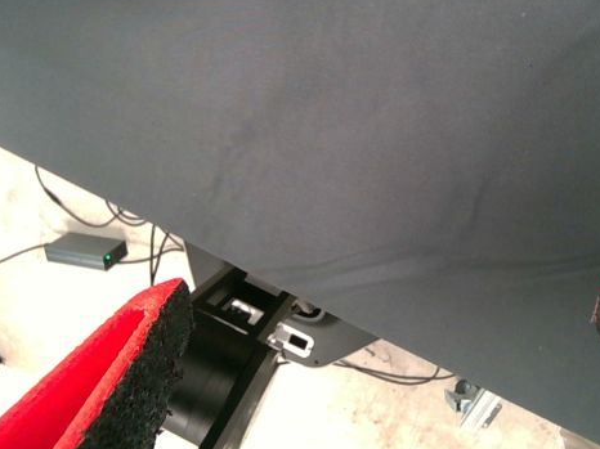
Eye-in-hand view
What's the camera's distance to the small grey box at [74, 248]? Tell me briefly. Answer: Depth: 4.7 ft.
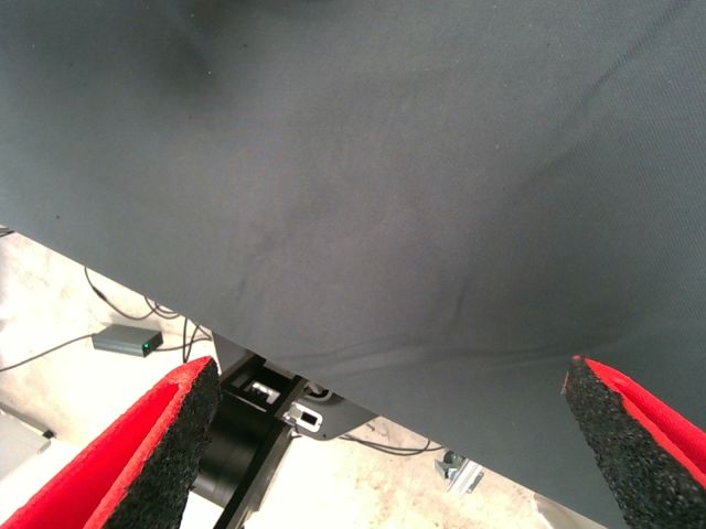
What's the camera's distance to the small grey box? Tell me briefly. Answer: Depth: 4.7 ft.
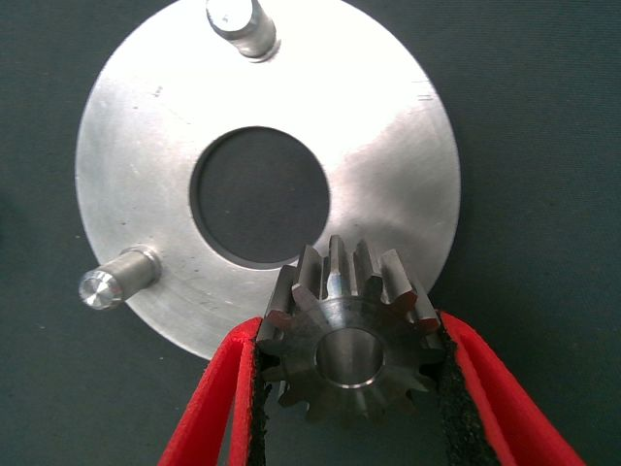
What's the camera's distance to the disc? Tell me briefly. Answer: Depth: 0.4 ft.
